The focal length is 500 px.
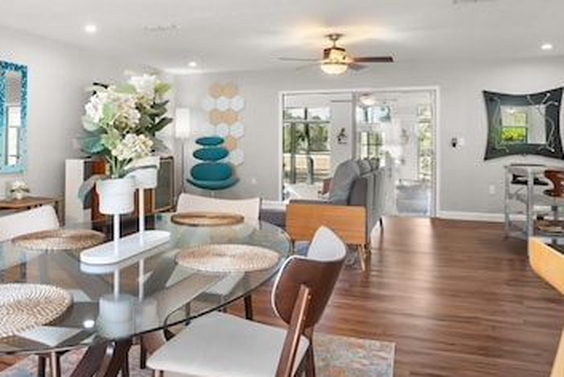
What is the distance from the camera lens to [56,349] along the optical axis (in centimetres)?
106

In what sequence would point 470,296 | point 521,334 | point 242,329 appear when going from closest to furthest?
point 242,329, point 521,334, point 470,296

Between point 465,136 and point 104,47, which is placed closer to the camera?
point 104,47

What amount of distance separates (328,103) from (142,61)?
3.03 m

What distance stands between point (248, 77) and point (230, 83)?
33 centimetres

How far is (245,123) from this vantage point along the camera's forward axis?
8369mm

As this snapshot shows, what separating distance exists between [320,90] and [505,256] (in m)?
3.87

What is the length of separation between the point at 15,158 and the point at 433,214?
5.77 metres

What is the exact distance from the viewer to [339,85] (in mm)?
7899

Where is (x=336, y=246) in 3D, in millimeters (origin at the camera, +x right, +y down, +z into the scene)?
(169, 186, 1699)

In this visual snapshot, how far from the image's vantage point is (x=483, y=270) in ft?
15.3

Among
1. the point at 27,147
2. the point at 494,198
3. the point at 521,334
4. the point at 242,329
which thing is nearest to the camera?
the point at 242,329

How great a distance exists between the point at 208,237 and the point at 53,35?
13.4 feet

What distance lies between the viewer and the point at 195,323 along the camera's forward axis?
5.99ft

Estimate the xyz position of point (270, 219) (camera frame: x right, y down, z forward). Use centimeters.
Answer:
(-14, 31, 517)

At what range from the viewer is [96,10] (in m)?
4.15

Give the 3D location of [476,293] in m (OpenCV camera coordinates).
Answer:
(1.41, 0.75, 3.98)

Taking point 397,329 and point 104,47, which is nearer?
point 397,329

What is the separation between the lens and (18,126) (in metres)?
4.88

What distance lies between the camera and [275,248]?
6.87 feet

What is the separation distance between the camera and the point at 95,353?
182 cm

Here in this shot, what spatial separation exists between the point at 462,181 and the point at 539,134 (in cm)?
117

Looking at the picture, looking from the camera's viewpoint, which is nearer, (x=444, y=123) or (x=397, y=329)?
(x=397, y=329)
